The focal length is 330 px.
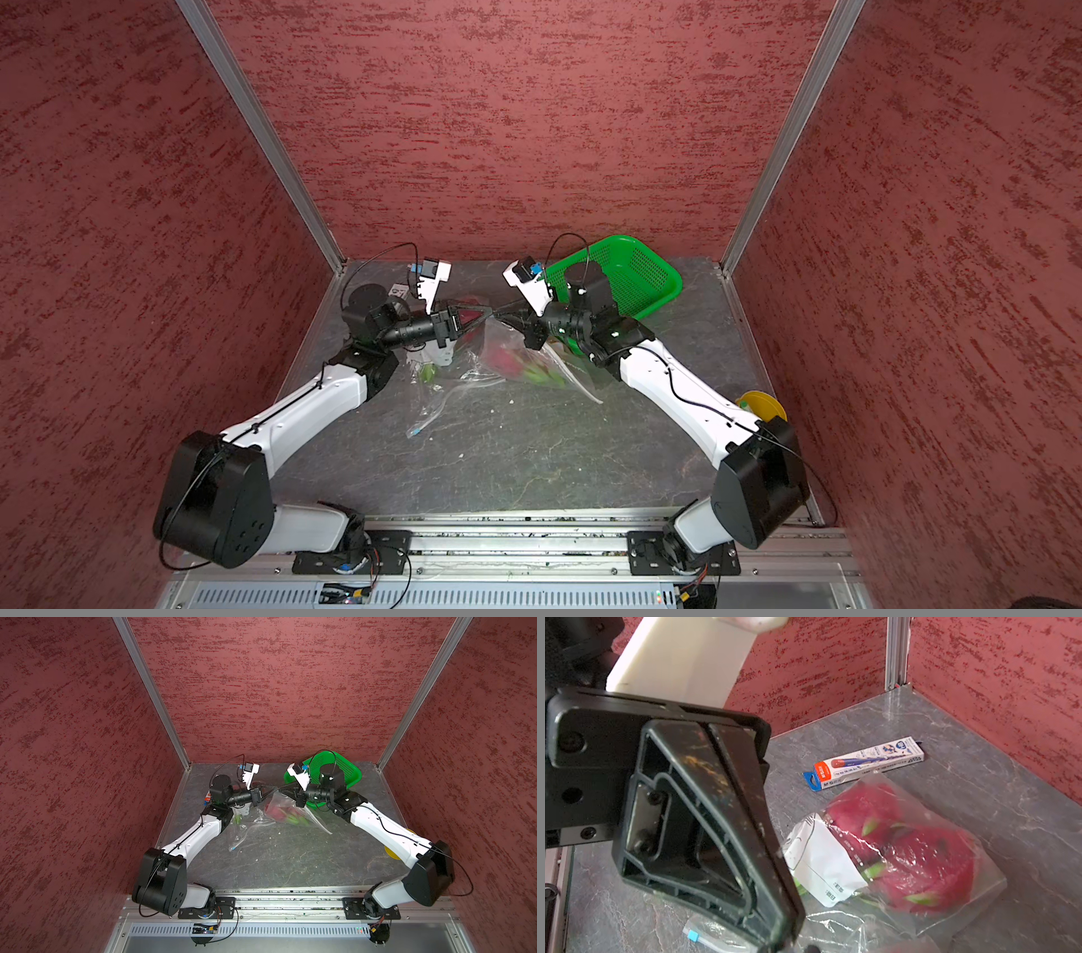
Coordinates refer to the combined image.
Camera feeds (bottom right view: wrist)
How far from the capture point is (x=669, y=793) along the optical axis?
12.0 centimetres

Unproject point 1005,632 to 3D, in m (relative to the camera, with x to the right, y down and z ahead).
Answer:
(0.286, -0.213, 0.514)

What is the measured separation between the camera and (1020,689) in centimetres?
52.9

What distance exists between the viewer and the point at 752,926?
4.08 inches

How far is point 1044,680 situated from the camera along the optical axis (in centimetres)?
48.9

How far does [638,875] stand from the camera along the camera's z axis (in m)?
0.131

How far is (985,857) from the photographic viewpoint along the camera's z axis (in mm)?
342

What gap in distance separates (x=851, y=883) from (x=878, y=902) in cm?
5.1

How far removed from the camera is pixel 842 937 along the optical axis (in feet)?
1.287

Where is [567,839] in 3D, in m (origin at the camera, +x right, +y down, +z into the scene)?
(-0.101, 0.021, 0.130)

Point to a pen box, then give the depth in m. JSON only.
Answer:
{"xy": [867, 761], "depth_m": 0.580}

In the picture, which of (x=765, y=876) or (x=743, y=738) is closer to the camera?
(x=765, y=876)

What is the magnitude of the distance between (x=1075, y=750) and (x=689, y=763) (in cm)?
55.4

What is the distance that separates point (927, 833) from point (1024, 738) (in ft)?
1.024

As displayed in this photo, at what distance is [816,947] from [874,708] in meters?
0.654

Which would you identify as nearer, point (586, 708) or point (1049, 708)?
point (586, 708)

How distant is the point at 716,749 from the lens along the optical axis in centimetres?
12.8

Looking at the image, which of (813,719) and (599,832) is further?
(813,719)
